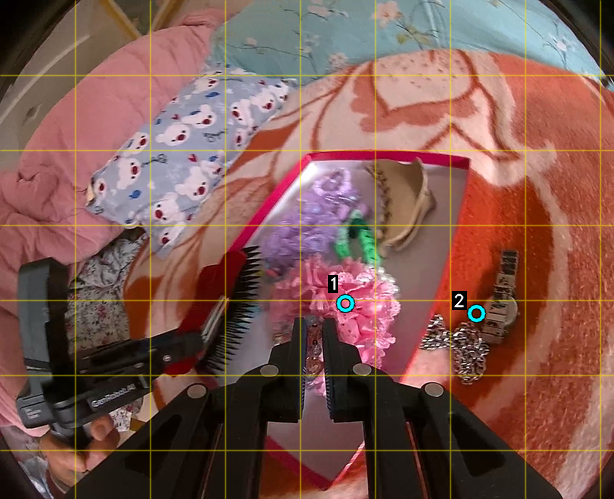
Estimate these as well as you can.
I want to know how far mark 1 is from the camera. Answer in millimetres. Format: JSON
{"value_mm": 128}

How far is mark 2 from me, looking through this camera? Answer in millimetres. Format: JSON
{"value_mm": 142}

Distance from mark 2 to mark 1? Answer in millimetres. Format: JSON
{"value_mm": 106}

